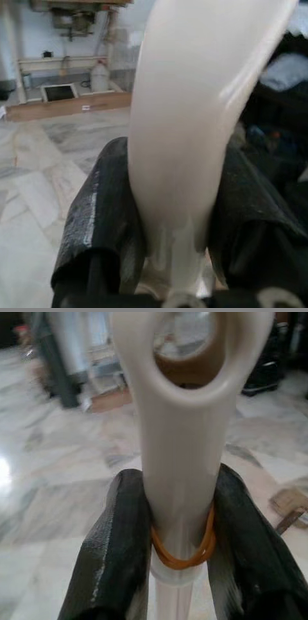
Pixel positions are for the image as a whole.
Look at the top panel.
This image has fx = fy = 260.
the spot at [36, 276] depth value - 0.813 m
the spot at [133, 197] camera range - 0.066 m
closer to viewer the spot at [167, 270] vs the spot at [52, 195] - the spot at [167, 270]
deeper object, the spot at [27, 256] vs the spot at [0, 181] - the spot at [0, 181]
the spot at [244, 26] camera distance - 0.087 m
distance the spot at [244, 26] to the spot at [133, 197] - 0.067 m
